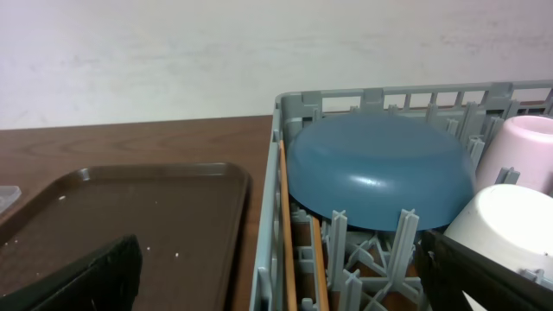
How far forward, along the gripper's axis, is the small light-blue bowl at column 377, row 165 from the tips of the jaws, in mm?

~144 millimetres

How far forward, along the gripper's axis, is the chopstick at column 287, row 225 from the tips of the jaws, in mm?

~129 millimetres

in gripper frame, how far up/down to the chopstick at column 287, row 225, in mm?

90 millimetres down

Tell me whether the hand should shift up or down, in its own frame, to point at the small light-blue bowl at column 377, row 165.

down

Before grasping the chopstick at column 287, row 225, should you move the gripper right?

yes

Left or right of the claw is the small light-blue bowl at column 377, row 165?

right

